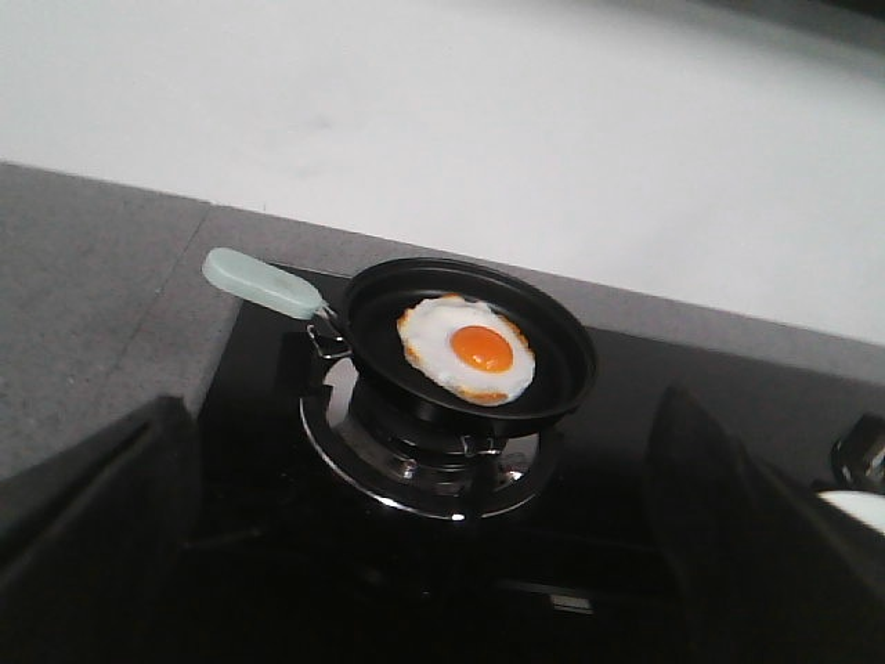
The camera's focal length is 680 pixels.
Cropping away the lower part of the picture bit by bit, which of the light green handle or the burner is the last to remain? the light green handle
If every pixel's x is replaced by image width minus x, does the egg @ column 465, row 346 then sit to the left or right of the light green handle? left
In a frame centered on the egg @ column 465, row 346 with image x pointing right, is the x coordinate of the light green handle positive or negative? negative
